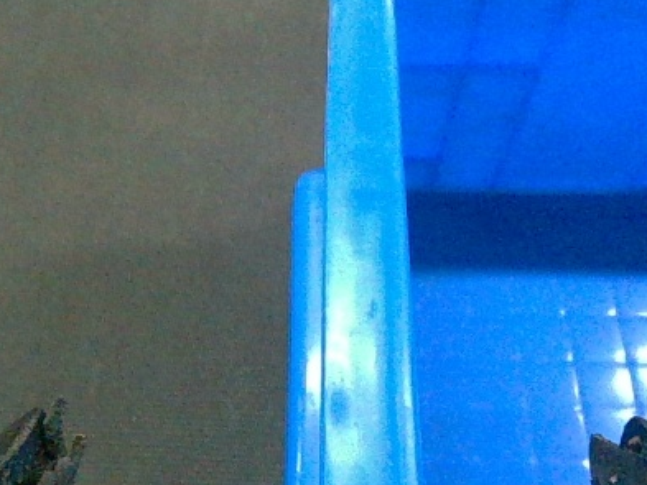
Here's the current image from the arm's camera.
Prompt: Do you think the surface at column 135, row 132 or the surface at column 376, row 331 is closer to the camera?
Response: The surface at column 376, row 331

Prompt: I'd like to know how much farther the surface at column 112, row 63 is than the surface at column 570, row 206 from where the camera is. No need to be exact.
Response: 3 inches

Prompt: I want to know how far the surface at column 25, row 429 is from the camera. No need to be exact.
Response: 3 inches

